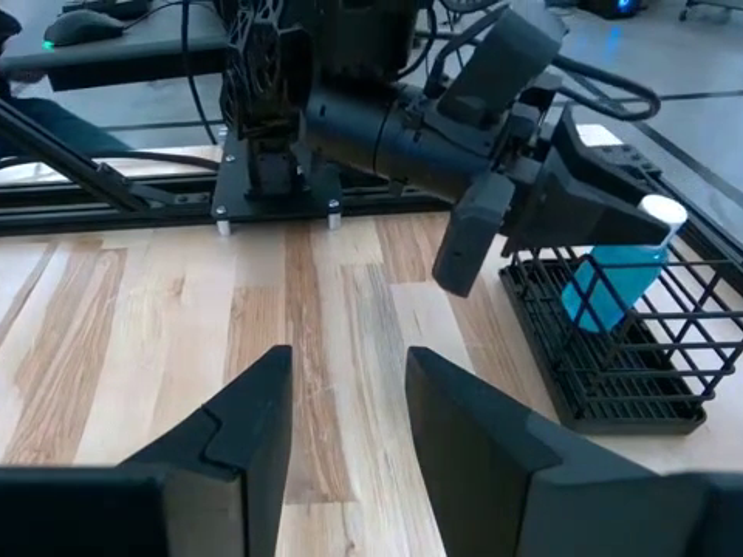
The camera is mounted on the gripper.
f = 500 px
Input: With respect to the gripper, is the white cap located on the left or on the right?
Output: right
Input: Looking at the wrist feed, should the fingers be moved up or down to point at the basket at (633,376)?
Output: down
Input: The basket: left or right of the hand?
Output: right
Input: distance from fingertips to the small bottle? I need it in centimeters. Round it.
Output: roughly 26 centimetres
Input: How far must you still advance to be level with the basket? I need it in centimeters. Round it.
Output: roughly 16 centimetres
